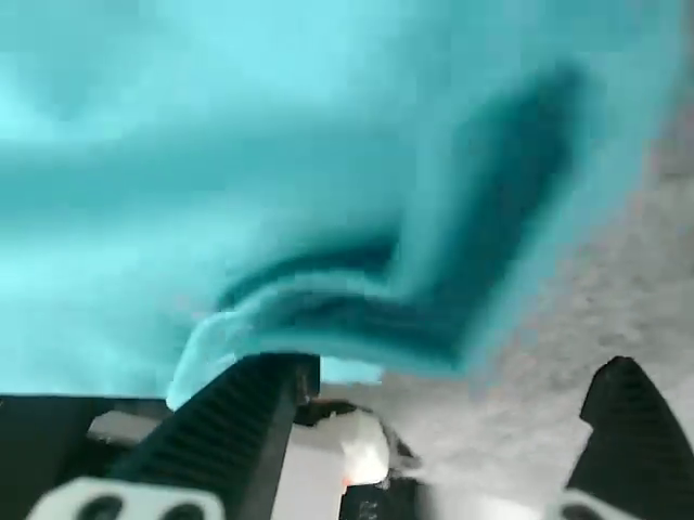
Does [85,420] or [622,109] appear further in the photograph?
[85,420]

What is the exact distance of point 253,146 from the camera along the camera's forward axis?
0.371 ft

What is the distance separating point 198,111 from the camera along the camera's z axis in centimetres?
10.8

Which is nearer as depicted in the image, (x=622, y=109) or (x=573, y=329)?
(x=622, y=109)

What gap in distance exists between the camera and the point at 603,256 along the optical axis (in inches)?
5.16

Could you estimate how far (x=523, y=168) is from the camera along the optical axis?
109 mm

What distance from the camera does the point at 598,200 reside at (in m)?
0.116

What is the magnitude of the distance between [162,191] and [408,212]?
6.3 cm

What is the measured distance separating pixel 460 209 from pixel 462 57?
0.038m

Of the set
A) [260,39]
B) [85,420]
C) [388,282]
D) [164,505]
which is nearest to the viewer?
[164,505]

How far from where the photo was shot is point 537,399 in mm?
200

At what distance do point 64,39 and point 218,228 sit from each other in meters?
0.054

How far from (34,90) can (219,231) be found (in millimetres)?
52

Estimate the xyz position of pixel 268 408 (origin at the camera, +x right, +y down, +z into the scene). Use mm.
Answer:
(-18, 30, 99)

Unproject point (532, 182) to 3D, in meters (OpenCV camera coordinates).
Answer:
(0.040, -0.018, 0.111)

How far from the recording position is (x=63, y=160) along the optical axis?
12.1 cm

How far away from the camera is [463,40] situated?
90mm

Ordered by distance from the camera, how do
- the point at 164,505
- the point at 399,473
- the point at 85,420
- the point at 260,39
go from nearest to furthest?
the point at 164,505, the point at 260,39, the point at 85,420, the point at 399,473

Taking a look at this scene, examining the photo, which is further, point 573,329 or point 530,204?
point 573,329

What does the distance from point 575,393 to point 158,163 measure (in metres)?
0.170

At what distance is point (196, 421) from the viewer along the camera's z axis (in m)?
0.091

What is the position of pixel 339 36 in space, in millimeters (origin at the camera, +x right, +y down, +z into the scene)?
(-3, -42, 92)

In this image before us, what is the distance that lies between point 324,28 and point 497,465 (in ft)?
0.817
